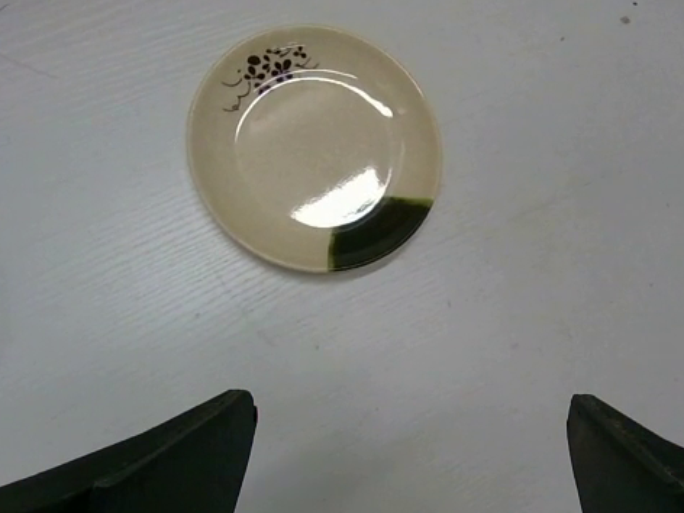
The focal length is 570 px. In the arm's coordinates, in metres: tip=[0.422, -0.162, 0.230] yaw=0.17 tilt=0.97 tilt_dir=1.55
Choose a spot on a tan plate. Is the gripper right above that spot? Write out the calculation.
Tan plate: at (315, 151)
Going straight down, the gripper lands at: (330, 388)
Gap right in the image ~ -0.012 m
Gap up in the image ~ 0.148 m
Image right, in the arm's axes = (cos(yaw), sin(yaw)) = (cos(0.17), sin(0.17)) = (0.986, 0.169)
Image up, in the arm's axes = (-sin(yaw), cos(yaw)) = (-0.169, 0.986)
Move = gap right * image right + gap up * image up = -0.012 * (0.986, 0.169) + 0.148 * (-0.169, 0.986) = (-0.037, 0.144) m
Goal = tip + move = (0.422, -0.162) + (-0.037, 0.144) = (0.385, -0.018) m
Length of the move = sqrt((-0.037)**2 + 0.144**2) = 0.149 m
Lined up (within 0.02 m)? 0.149 >= 0.02, so no
